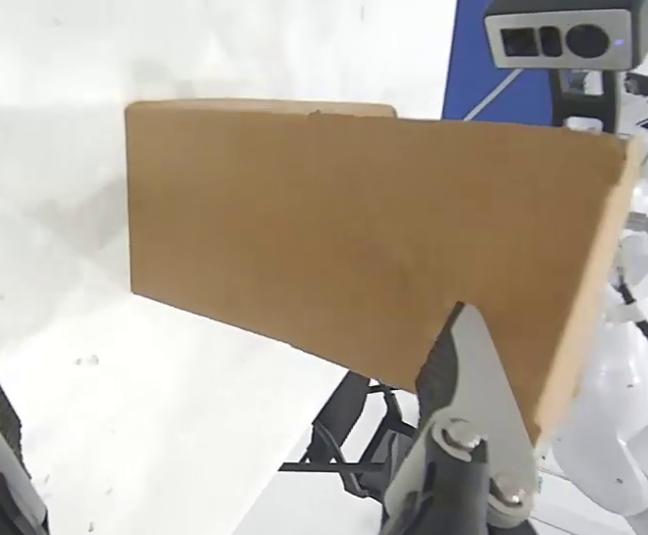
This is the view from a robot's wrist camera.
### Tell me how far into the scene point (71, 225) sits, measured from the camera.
about 6.3 in

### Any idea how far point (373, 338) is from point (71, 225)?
about 4.5 in

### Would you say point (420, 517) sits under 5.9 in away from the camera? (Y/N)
Y

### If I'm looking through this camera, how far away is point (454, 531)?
about 2.9 in

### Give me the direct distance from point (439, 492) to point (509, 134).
about 3.5 in

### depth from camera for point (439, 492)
about 3.1 in

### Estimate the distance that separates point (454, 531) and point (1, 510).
about 2.6 in

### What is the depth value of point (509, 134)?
about 5.1 in

